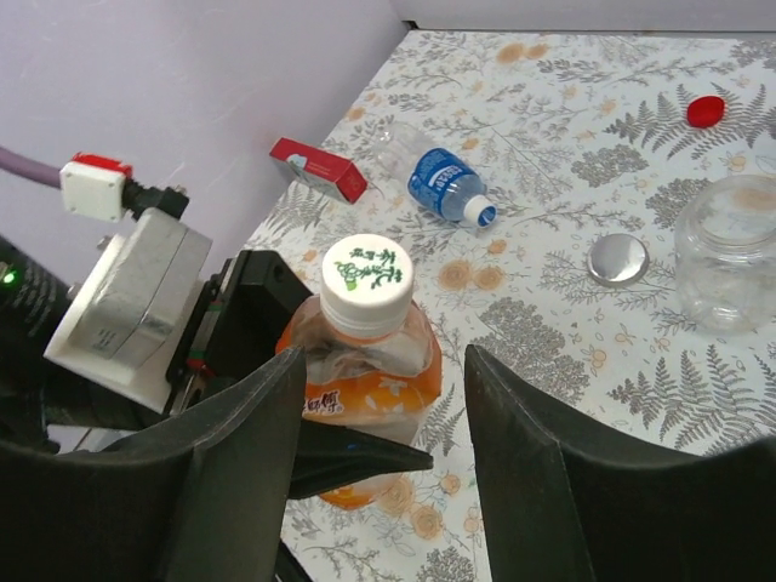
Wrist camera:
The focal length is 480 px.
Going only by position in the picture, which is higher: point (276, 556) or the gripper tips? The gripper tips.
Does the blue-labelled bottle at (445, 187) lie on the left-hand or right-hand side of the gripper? Right.
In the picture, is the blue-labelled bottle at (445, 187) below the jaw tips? No.
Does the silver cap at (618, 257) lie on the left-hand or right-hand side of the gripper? Right.
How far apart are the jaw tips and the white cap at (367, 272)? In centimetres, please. 2.7 cm.
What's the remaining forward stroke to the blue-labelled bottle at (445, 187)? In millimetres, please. 349 mm.
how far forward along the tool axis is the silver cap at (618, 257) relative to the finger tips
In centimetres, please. 23.1 cm.
